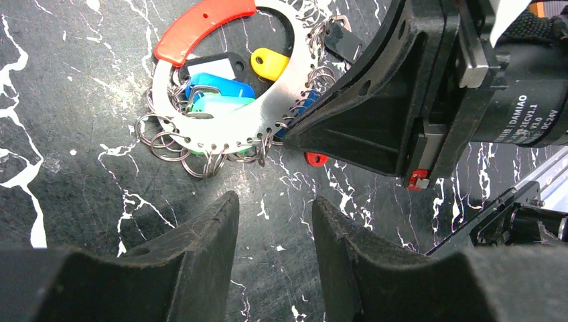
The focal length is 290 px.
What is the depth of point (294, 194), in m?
0.230
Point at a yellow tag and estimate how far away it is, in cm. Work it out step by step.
Location: (268, 63)
Edge pixels: (251, 57), (283, 70)
Apparent span = √((283 − 251)² + (70 − 57)²) = 35 px
Actual span ≈ 2.4 cm
Distance from the camera = focal length × actual span ÷ apparent span = 290 × 2.4 ÷ 35 = 19.9 cm
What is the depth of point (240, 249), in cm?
20.9
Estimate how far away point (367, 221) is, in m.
0.275
